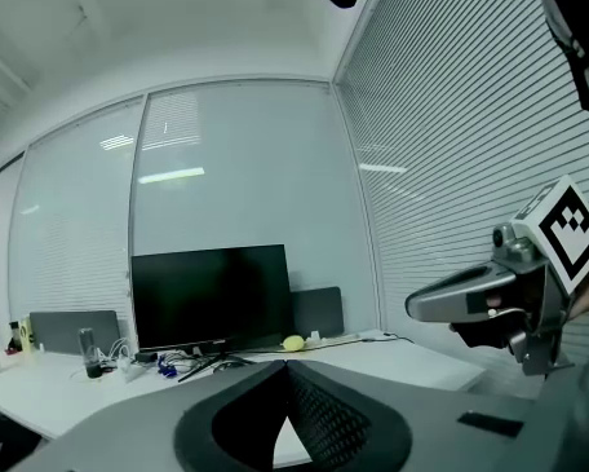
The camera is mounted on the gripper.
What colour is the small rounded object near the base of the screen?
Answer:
Yellow
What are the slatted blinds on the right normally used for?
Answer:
They are used to block light and give privacy.
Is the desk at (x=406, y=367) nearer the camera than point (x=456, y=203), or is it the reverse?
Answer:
The desk at (x=406, y=367), by the look of it.
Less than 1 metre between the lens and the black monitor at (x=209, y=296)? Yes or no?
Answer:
Yes.
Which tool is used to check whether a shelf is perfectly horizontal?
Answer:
A spirit level
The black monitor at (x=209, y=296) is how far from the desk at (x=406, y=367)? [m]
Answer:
Around 0.735 metres.
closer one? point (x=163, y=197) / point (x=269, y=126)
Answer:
Pretty sure it's point (x=163, y=197).
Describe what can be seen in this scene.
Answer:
An office work surface stands in front of tall glass panels, with a screen, some cables and a few small items on it. Gripper jaws are at the bottom of the view, and another grey device with a patterned marker is on the right. Horizontal blinds cover the panels on the right side.
